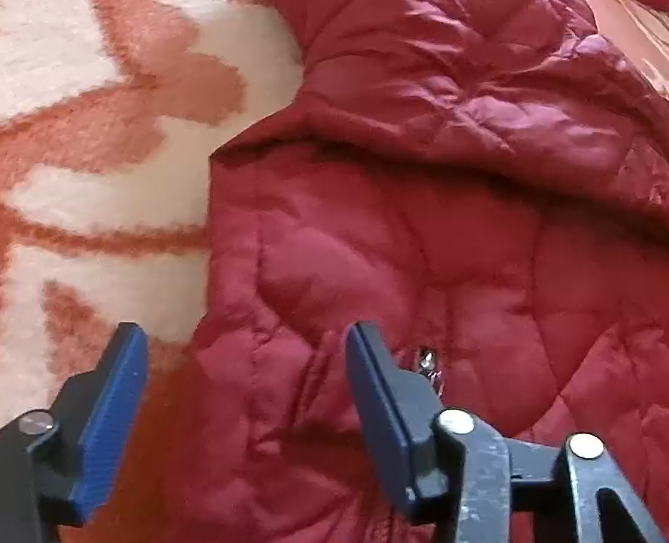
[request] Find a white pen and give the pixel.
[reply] The camera can't see the white pen from here.
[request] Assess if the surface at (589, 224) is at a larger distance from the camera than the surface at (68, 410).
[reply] yes
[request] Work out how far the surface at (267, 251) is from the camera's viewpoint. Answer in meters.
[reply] That's 0.162 meters.
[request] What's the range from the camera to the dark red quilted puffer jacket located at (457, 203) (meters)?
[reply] Roughly 0.208 meters from the viewpoint.
